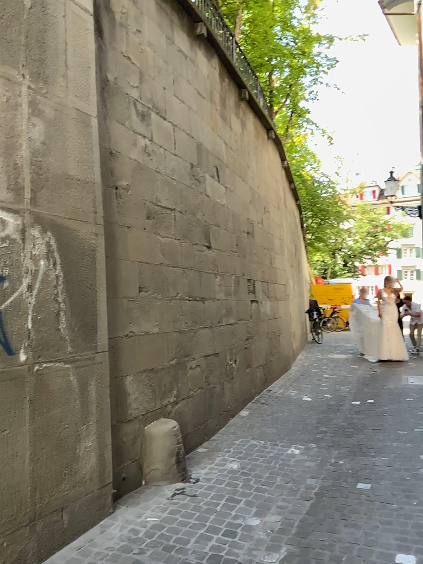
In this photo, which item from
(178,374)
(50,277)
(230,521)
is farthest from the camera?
(178,374)

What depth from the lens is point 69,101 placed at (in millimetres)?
3339

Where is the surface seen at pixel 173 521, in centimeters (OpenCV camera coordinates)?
(-25, 159, 336)

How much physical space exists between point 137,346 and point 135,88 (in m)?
2.19

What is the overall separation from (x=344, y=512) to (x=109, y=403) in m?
1.79

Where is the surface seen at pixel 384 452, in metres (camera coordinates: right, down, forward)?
(1.54, 1.52, 4.49)

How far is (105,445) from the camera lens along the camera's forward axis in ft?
11.7

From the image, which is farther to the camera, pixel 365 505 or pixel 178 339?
pixel 178 339

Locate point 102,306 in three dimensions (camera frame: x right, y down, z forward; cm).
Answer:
(-76, 17, 352)

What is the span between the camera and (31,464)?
2.90 meters

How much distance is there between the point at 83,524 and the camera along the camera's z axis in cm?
326

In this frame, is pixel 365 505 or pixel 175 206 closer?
pixel 365 505

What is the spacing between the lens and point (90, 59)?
140 inches

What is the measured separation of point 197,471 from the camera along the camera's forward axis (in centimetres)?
426

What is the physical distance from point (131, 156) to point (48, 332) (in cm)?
178

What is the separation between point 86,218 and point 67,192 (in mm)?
234

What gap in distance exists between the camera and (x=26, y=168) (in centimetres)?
294

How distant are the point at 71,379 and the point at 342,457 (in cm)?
253

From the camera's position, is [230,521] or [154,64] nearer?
[230,521]

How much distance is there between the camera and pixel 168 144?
489 cm

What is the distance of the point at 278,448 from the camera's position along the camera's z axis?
4.77 m

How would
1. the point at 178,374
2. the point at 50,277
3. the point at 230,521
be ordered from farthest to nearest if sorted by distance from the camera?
the point at 178,374 > the point at 230,521 > the point at 50,277

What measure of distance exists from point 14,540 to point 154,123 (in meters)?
3.46
